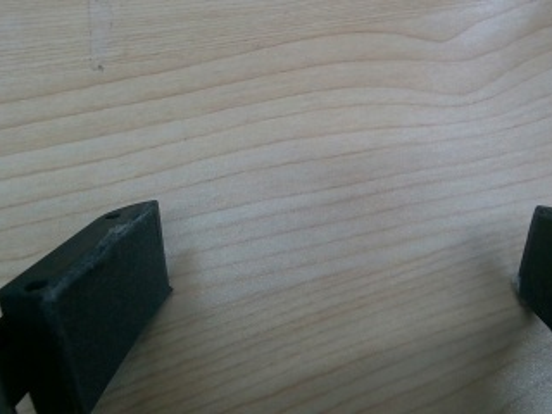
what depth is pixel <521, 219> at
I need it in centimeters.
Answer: roughly 10.1 cm
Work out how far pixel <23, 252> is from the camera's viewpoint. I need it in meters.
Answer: roughly 0.109 m
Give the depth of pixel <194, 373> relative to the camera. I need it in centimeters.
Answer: roughly 9.2 cm
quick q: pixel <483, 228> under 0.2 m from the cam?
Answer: yep
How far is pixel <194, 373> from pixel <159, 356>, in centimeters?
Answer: roughly 1.0 cm
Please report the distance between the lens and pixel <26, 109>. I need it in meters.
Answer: roughly 0.129 m
